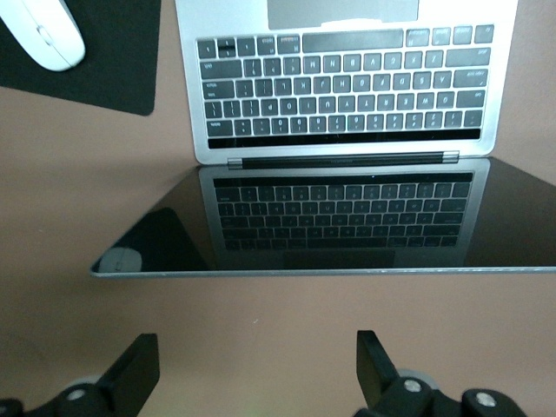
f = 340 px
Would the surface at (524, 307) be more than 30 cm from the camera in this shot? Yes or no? yes
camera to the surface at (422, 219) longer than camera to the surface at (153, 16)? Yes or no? no
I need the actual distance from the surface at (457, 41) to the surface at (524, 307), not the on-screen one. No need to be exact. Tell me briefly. About 31 cm, straight-line.
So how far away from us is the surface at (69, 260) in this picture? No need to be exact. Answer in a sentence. The camera is 41 cm from the surface at (69, 260).
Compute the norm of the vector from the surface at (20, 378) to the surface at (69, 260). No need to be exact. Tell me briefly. approx 22 cm
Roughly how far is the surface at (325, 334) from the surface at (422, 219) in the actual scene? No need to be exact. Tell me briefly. Just about 25 cm.
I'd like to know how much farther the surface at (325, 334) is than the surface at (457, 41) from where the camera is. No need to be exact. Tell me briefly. 12 cm, approximately.
